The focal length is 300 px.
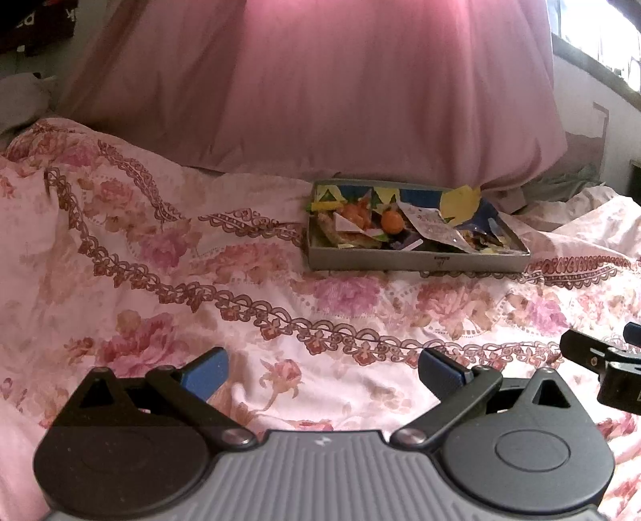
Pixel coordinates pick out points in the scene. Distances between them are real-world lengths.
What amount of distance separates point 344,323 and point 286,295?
0.08 meters

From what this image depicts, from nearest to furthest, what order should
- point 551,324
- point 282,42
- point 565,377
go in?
point 565,377 → point 551,324 → point 282,42

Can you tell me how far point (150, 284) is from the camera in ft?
1.16

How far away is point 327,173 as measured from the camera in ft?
2.19

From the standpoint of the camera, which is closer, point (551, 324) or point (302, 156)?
point (551, 324)

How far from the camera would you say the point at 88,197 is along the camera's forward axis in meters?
0.35

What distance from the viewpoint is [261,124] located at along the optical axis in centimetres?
69.7

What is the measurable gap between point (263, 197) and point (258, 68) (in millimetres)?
369

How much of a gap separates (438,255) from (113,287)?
461 mm

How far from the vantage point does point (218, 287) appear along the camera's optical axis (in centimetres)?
35.9

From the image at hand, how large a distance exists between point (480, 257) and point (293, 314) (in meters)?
0.28

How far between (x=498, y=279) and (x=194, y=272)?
45.0cm

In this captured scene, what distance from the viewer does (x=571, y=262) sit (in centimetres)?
39.9

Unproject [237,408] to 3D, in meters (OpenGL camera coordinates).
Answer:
(-0.070, -0.105, -0.215)

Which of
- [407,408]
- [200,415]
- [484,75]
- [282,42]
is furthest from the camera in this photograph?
[282,42]

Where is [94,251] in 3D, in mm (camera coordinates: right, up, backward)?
(-352, 42, -355)

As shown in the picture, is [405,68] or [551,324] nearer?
[551,324]

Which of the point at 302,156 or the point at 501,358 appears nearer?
the point at 501,358

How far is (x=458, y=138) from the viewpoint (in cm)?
57.9

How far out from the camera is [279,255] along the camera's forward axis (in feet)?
1.37

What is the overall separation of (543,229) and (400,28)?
59.7 cm

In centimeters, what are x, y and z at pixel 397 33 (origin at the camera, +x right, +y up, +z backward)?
(18.0, 60.7, -53.5)

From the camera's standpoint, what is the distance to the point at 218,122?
0.69 meters
